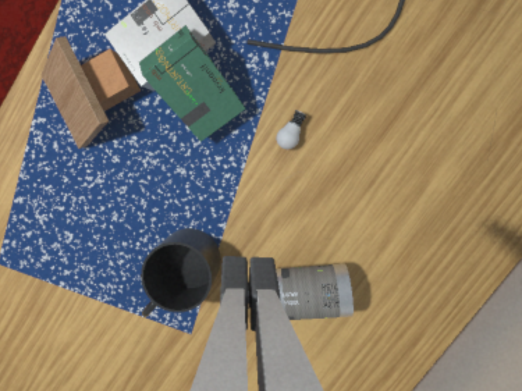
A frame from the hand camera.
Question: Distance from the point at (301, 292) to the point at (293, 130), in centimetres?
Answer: approximately 19.4 cm

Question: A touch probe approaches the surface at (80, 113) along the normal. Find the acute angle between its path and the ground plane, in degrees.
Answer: approximately 46 degrees

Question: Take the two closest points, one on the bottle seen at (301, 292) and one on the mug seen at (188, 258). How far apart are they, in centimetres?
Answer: approximately 3.2 cm

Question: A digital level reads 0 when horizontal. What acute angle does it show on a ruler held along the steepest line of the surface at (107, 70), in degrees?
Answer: approximately 0 degrees

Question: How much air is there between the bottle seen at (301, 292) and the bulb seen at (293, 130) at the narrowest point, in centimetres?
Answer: approximately 14.8 cm

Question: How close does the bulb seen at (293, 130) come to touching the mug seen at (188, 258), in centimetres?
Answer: approximately 15.1 cm

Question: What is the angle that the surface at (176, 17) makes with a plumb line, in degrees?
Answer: approximately 90 degrees

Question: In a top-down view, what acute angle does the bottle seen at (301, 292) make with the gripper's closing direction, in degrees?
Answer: approximately 8 degrees

